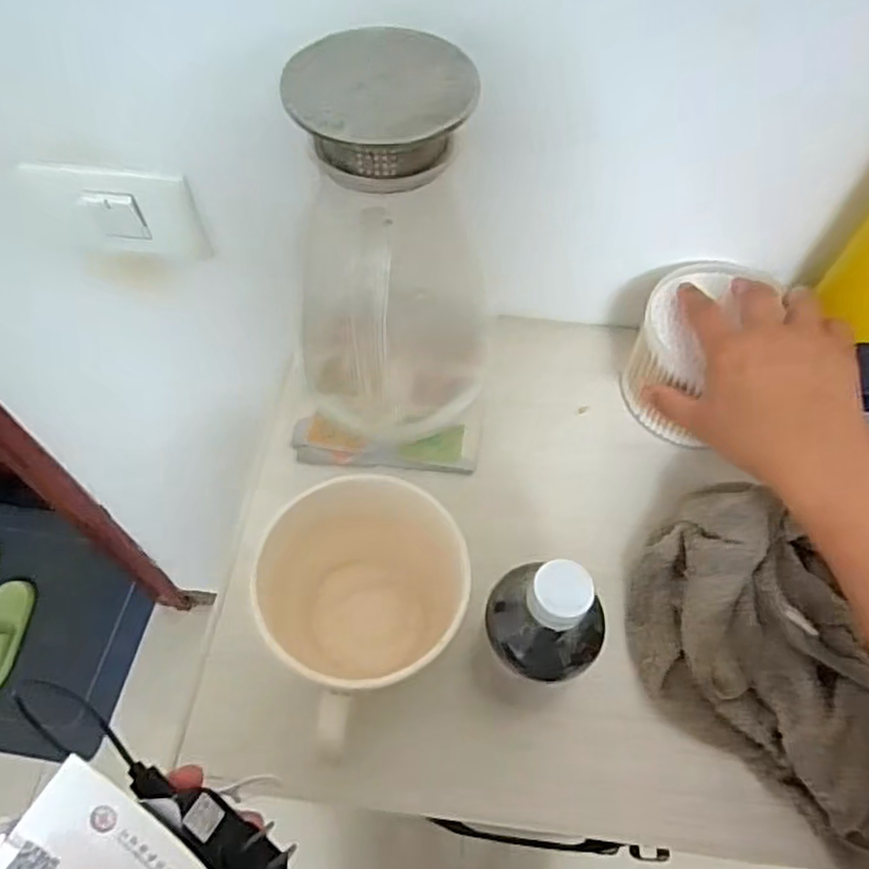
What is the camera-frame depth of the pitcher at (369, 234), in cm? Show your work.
Edge pixels: (379, 28), (384, 440)
Actual span across the view ≈ 24.6 cm
Span in pixels = √((384 - 379)² + (440 - 28)²) = 412 px
Focal length ≈ 650 px
Depth = focal length · actual span / span in pixels = 650 · 24.6 / 412 = 38.8 cm
